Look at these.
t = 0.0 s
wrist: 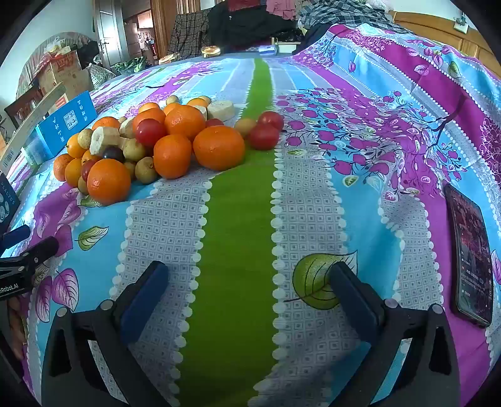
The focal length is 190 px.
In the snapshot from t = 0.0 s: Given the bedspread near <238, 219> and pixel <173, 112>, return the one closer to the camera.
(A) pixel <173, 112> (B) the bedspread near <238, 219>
B
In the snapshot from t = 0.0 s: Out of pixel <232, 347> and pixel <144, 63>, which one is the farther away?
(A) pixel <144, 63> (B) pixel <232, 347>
A
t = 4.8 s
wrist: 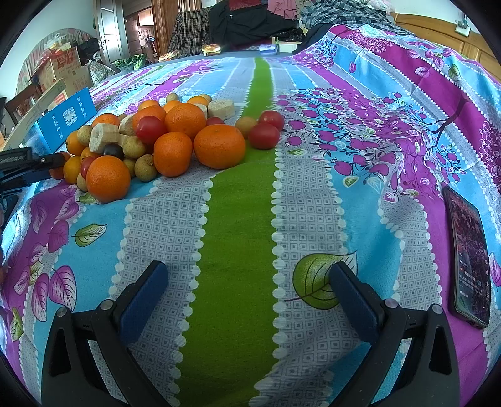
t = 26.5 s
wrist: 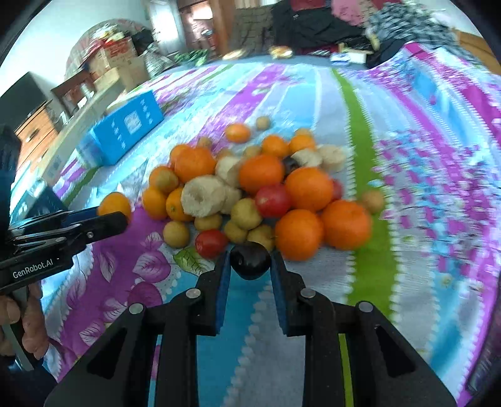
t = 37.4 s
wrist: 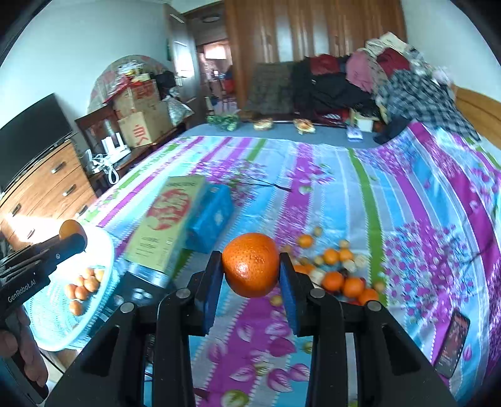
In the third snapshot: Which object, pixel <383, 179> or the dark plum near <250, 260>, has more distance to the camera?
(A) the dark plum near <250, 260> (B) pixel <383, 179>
B
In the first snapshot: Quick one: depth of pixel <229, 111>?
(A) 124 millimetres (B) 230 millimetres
B
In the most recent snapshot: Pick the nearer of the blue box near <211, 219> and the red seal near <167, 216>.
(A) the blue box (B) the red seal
B
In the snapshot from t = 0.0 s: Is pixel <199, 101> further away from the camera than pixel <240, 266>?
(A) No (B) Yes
B
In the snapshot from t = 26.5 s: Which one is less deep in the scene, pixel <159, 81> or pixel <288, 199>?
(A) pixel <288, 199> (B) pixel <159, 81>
A
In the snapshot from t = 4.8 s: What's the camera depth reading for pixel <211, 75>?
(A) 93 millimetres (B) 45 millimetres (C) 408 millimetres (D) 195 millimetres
C
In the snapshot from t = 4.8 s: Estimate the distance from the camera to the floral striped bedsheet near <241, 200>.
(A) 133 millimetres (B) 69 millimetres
A
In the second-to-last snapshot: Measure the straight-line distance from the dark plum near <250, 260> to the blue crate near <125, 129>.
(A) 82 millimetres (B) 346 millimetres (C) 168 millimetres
B
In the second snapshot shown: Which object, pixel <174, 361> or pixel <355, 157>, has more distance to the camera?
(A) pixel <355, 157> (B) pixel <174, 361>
A
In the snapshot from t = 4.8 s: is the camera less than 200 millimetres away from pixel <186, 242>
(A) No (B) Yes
B
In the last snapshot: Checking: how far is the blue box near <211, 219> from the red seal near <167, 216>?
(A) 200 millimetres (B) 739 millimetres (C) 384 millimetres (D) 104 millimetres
D
